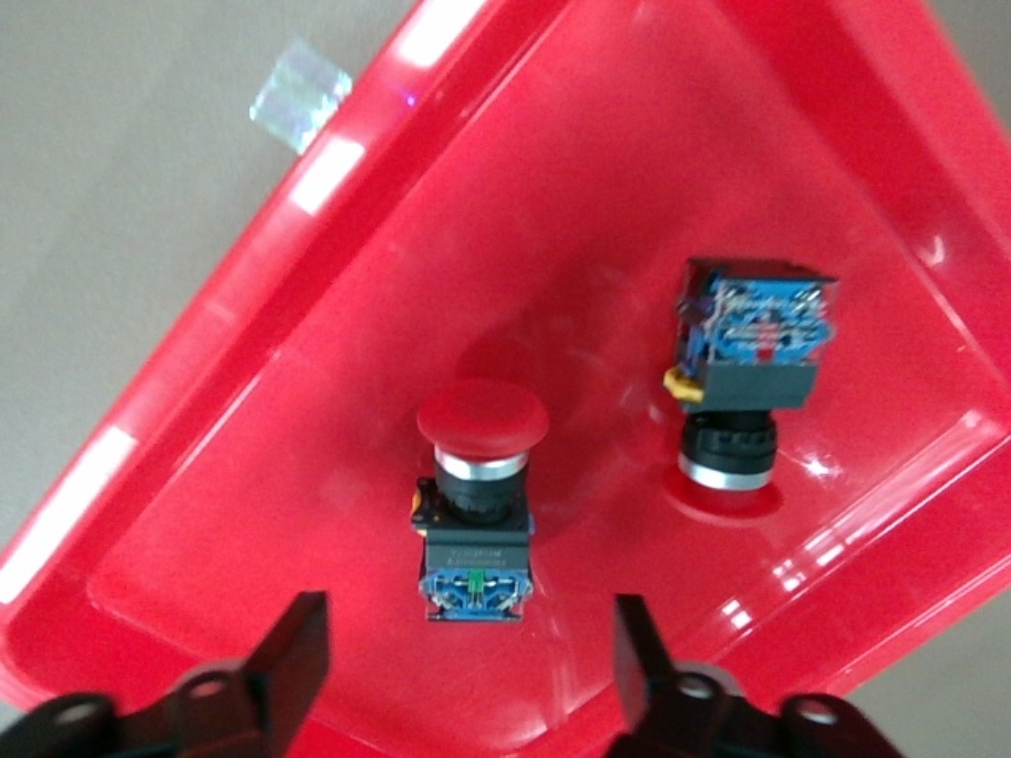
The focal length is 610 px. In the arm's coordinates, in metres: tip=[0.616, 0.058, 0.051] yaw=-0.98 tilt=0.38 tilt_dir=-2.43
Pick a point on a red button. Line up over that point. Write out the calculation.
Red button: pixel (479, 419)
Spot straight below the gripper: (472, 553)
Offset right in the picture ≈ 0.004 m
Offset up in the picture ≈ 0.043 m
Picture right, in the arm's axes = (cos(yaw), sin(yaw)) = (cos(-0.98), sin(-0.98)) = (0.557, -0.830)
Picture up, in the arm's axes = (-sin(yaw), cos(yaw)) = (0.830, 0.557)
Move = offset right × picture right + offset up × picture up = 0.004 × (0.557, -0.830) + 0.043 × (0.830, 0.557) = (0.038, 0.021) m
Target = tip + move = (0.616, 0.058) + (0.038, 0.021) = (0.654, 0.079) m
Distance to move = √(0.038² + 0.021²) = 0.043 m
Lined up before the move (within 0.02 m)? 0.043 ≥ 0.02, so no
